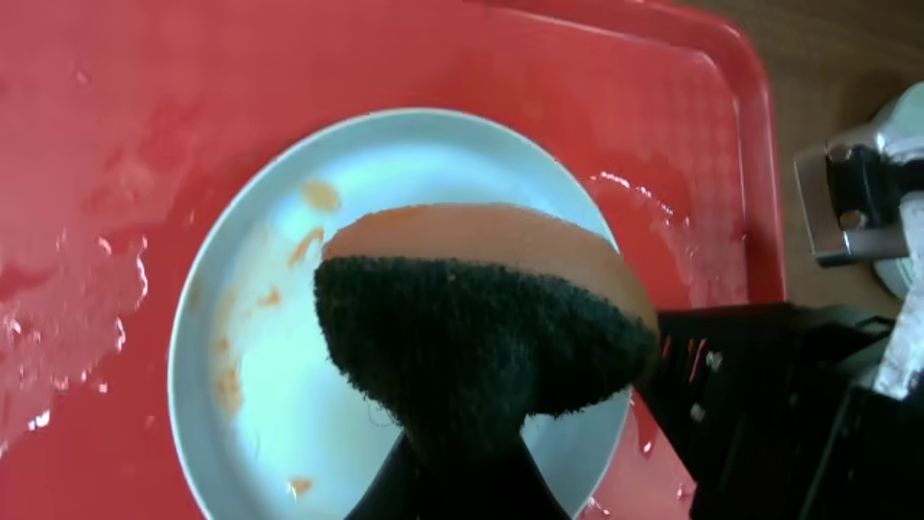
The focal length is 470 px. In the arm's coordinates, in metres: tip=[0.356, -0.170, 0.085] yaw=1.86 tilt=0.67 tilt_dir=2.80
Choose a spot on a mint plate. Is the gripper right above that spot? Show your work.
Mint plate: pixel (276, 377)
Spot straight below the gripper: (355, 364)
Error right in the image ≈ -0.028 m
Error up in the image ≈ -0.004 m
Image right, in the arm's axes = (cos(yaw), sin(yaw)) = (cos(1.86), sin(1.86)) = (-0.285, 0.958)
Image up, in the arm's axes = (-sin(yaw), cos(yaw)) = (-0.958, -0.285)
Move = error right × image right + error up × image up = -0.028 × (-0.285, 0.958) + (-0.004) × (-0.958, -0.285) = (0.012, -0.026) m
New position = tip + move = (0.356, -0.170) + (0.012, -0.026) = (0.368, -0.196) m
Length of the move = √(0.012² + (-0.026)²) = 0.029 m
Lined up (within 0.02 m)? 0.029 ≥ 0.02, so no
